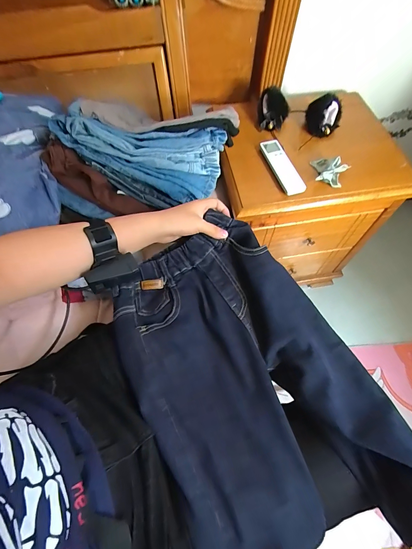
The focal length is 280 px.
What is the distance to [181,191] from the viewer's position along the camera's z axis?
0.586 metres

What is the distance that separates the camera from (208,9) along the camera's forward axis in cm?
65.1

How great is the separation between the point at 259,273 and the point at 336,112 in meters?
0.554

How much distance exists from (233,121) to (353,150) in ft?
1.106

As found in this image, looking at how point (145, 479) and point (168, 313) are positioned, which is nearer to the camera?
point (145, 479)

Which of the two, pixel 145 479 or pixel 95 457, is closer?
pixel 95 457

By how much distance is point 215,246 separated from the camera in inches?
19.08

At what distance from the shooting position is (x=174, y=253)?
19.01 inches

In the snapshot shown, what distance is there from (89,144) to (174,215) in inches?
10.23

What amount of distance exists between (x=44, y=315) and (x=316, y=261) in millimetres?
823

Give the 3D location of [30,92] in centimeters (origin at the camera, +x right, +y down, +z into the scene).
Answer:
(-40.9, -42.5, 66.4)

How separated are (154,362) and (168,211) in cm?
22.8

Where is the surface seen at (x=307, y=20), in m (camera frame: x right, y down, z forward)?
(0.242, -0.607, 0.680)

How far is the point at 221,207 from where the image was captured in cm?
50.3

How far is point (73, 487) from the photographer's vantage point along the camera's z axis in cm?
26.7

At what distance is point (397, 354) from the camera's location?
103.8 centimetres

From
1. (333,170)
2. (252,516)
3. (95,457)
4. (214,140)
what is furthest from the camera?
(333,170)

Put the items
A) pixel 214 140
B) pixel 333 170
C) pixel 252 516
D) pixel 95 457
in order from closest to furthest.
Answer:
pixel 95 457 < pixel 252 516 < pixel 214 140 < pixel 333 170

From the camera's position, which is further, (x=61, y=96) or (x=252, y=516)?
(x=61, y=96)

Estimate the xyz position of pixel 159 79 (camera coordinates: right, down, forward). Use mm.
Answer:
(-103, -433, 632)

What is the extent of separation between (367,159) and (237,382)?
646mm

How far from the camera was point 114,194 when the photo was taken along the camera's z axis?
0.599 metres

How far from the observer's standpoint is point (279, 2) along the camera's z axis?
633 millimetres
